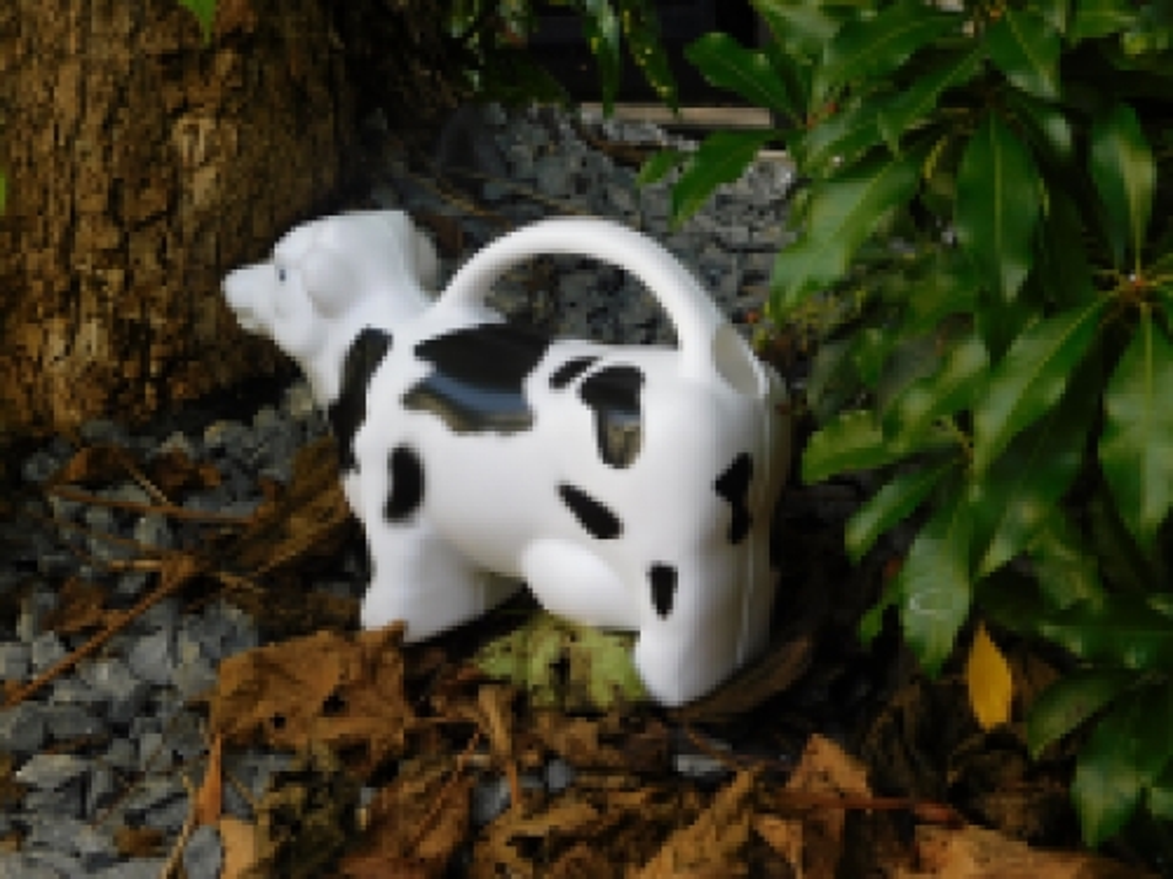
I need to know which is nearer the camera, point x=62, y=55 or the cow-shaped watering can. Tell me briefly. the cow-shaped watering can
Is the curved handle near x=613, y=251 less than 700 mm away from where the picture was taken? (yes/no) No.
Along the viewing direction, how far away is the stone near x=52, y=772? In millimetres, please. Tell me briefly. Close to 998 mm.
